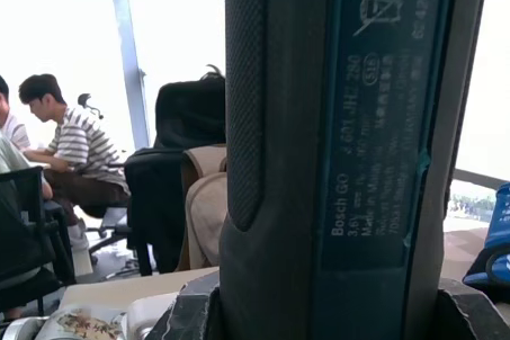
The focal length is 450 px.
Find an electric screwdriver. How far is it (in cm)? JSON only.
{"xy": [348, 72], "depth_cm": 5.4}
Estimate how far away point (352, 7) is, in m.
0.052
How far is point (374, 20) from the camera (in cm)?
5.3
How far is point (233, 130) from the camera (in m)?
0.063
